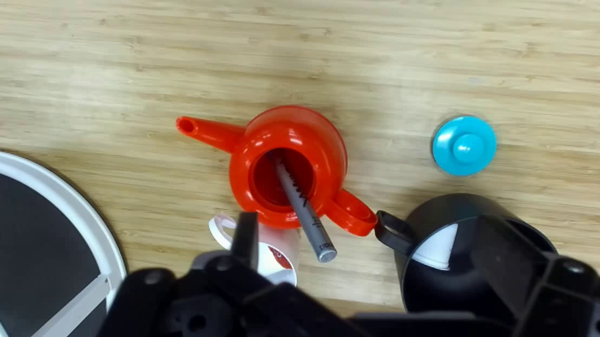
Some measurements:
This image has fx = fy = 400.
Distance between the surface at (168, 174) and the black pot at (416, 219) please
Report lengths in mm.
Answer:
260
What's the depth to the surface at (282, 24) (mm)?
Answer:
378
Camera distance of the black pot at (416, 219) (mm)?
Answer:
373
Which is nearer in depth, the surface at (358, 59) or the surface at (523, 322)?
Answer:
surface at (523, 322)
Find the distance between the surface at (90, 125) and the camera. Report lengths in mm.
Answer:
422
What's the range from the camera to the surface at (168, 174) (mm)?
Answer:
427
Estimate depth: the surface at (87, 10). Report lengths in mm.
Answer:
392
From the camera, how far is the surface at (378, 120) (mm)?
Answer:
391
